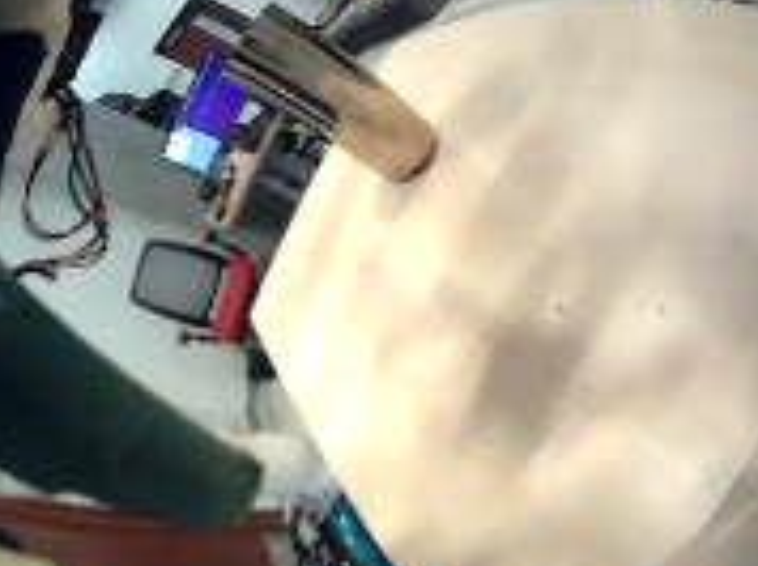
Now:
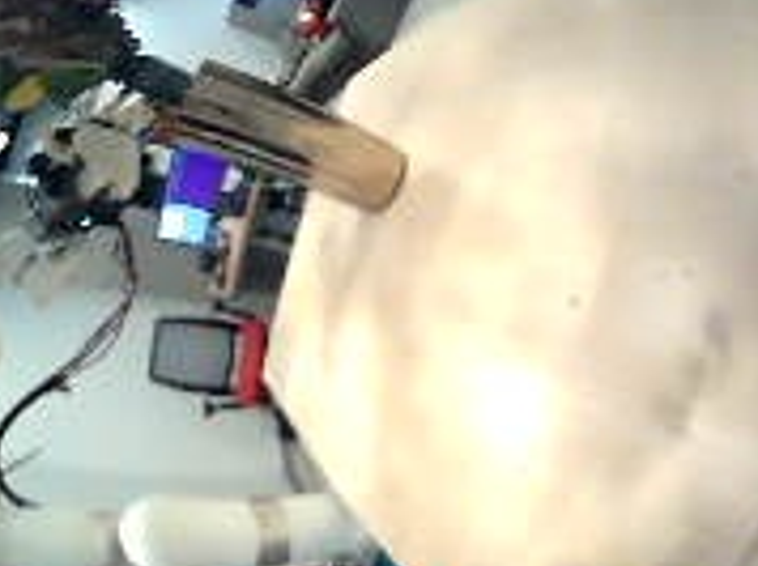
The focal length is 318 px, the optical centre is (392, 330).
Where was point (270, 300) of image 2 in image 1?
[266, 241]
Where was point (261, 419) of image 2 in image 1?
[233, 356]
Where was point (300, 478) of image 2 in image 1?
[258, 416]
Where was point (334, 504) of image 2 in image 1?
[306, 447]
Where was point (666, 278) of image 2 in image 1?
[647, 308]
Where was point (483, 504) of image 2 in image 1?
[445, 468]
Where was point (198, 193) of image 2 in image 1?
[211, 121]
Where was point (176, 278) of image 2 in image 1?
[174, 202]
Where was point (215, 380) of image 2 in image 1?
[194, 311]
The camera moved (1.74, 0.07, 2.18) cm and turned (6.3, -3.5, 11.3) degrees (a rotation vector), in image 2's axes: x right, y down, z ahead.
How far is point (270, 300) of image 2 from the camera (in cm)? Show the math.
Match in image 1: (266, 241)
Lens distortion: too large to triangulate
Depth by eye: about 241.4 cm
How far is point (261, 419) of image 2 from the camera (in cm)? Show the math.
Match in image 1: (233, 356)
Lens distortion: too large to triangulate
Depth by eye: about 221.3 cm
